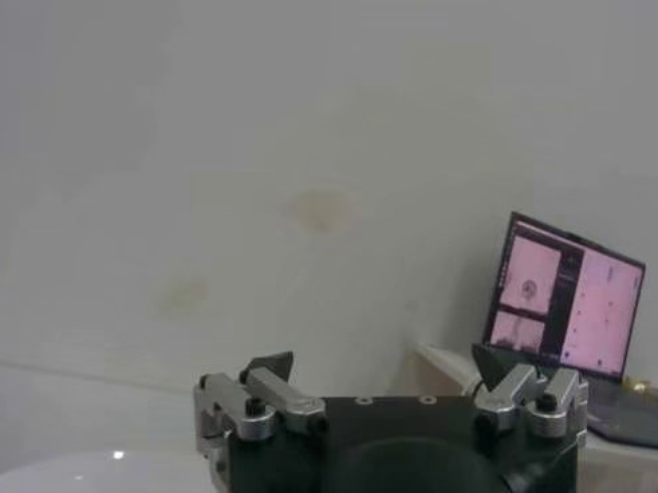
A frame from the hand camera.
In this image, which is closer: point 261,34 or point 3,176? Reply in plain English.
Checking point 261,34 against point 3,176, the one with less depth is point 3,176.
What's farther from the viewpoint: point 375,375 or point 35,144? Reply in plain English.
Ranking point 375,375 and point 35,144 by depth, the farther comes out as point 375,375.
depth of point 46,35
Reply in plain English.
In this image, the depth of point 46,35 is roughly 57.3 cm.
